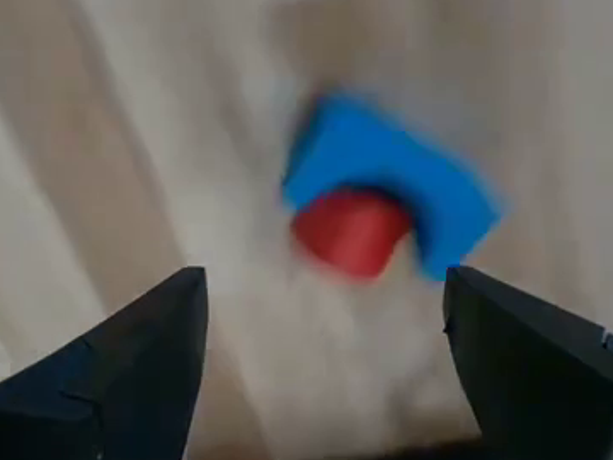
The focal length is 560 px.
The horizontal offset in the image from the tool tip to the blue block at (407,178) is 2.7 cm to the right.
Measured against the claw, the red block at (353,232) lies right.
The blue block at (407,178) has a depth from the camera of 16.4 cm.
